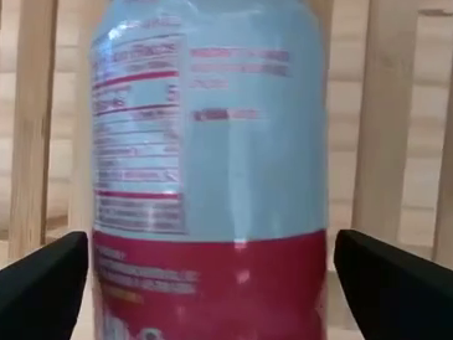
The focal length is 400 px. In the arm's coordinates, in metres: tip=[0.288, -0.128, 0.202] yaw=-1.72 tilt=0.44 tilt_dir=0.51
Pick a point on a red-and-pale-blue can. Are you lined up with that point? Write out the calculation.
Red-and-pale-blue can: at (210, 155)
Where the gripper would land: (215, 243)
Gap right in the picture ≈ 0.005 m
Gap up in the picture ≈ 0.022 m
Picture right, in the arm's axes = (cos(yaw), sin(yaw)) = (cos(-1.72), sin(-1.72)) = (-0.149, -0.989)
Picture up, in the arm's axes = (-sin(yaw), cos(yaw)) = (0.989, -0.149)
Move = gap right × picture right + gap up × picture up = 0.005 × (-0.149, -0.989) + 0.022 × (0.989, -0.149) = (0.021, -0.008) m
New position = tip + move = (0.288, -0.128) + (0.021, -0.008) = (0.309, -0.136) m
Distance to move = √(0.021² + (-0.008)²) = 0.022 m
Lined up (within 0.02 m)? 0.022 ≥ 0.02, so no
